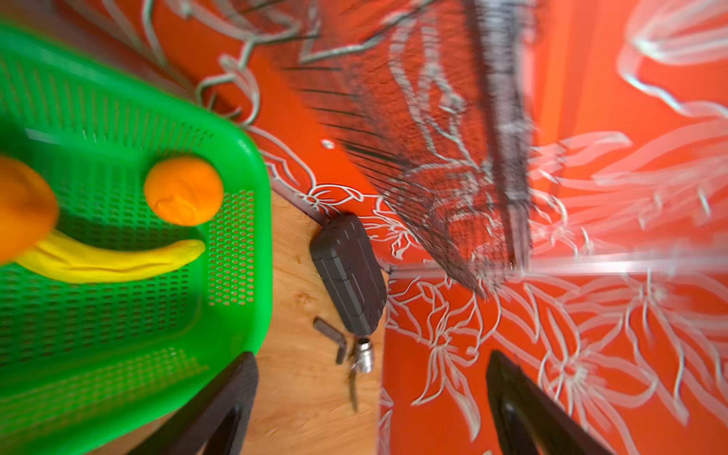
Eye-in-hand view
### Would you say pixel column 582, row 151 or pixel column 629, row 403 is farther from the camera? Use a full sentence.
Between pixel column 582, row 151 and pixel column 629, row 403, the greater distance from the camera belongs to pixel column 629, row 403.

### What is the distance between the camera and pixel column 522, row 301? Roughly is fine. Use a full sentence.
In this image, the depth of pixel column 522, row 301 is roughly 70 cm.

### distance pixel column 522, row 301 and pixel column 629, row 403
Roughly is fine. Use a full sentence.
distance from pixel column 522, row 301 to pixel column 629, row 403 is roughly 26 cm

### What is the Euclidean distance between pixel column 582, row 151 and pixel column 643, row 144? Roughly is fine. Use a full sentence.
Pixel column 643, row 144 lies at a distance from pixel column 582, row 151 of about 6 cm.

